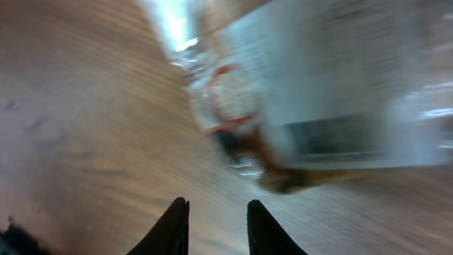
| the bag at (319,92) left/right of gripper | Right |
| fingertips to the bag at (319,92) along approach axis | 0.014 meters |
